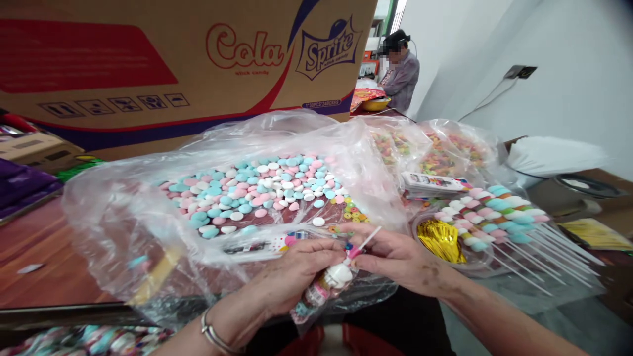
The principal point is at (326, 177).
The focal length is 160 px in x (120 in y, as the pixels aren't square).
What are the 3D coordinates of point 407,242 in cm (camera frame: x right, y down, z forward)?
(9.3, 9.9, 17.9)

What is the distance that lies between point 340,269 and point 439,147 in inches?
21.01

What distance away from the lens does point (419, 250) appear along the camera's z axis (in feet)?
0.564

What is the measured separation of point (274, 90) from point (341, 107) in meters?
0.234

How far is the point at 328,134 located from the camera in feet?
1.297

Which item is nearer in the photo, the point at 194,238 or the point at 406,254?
the point at 406,254

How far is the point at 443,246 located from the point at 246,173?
0.444 m

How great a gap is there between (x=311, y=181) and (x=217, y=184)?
0.214 metres

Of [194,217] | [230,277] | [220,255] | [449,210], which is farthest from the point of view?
[449,210]

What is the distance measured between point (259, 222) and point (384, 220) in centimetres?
25.1

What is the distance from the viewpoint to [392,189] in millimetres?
261

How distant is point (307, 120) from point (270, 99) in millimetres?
135

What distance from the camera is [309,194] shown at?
0.382 metres

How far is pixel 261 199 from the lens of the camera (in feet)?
1.155

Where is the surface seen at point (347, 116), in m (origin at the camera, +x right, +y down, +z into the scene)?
(0.076, -0.296, 0.568)

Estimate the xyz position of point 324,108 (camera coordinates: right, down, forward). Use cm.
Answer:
(-0.5, -30.0, 51.0)

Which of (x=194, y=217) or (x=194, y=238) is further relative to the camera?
(x=194, y=217)

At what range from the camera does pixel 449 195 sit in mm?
378

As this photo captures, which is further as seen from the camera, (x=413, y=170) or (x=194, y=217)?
(x=413, y=170)

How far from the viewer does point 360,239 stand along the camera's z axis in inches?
7.85

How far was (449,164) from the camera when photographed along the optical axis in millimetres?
460

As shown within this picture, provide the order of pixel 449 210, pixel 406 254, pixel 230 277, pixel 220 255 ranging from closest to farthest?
pixel 406 254, pixel 230 277, pixel 220 255, pixel 449 210

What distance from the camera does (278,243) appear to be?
0.292 meters
